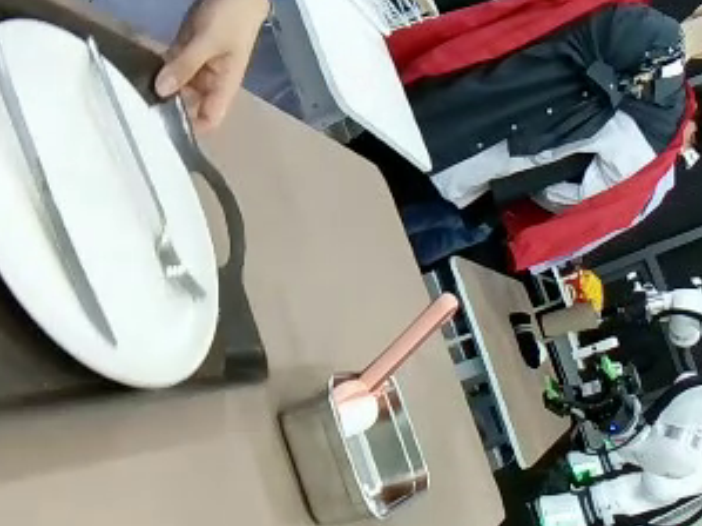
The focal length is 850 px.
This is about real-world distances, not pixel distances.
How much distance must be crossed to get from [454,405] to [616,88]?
45.19 inches

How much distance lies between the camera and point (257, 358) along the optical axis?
697mm

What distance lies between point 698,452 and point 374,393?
761 millimetres

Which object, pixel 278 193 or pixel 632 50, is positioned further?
pixel 632 50

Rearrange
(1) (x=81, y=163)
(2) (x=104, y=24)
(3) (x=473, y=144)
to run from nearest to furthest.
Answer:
(1) (x=81, y=163) → (2) (x=104, y=24) → (3) (x=473, y=144)

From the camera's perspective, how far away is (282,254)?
2.765 feet

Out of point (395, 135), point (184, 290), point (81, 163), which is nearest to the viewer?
point (81, 163)

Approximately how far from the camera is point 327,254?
3.196 feet

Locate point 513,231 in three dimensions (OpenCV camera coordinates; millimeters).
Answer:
(429, -87, 2242)

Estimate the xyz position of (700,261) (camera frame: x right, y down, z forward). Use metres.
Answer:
(2.010, -0.030, 4.643)

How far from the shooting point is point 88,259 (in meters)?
0.519

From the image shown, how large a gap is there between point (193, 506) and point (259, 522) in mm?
82

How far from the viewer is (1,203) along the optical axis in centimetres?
45.6

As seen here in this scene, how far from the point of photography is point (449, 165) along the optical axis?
7.232 ft

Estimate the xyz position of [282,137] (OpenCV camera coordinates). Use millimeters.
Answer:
(-79, -146, 981)

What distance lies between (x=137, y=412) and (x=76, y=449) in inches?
2.87

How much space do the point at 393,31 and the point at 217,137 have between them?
1.425 m

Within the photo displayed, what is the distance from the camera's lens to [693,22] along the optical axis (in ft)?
6.699

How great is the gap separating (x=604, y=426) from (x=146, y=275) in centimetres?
94.3

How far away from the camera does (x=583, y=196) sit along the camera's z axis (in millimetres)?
2159

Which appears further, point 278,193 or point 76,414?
point 278,193

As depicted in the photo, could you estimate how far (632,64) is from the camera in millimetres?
2001

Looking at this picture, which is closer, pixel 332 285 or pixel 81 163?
pixel 81 163
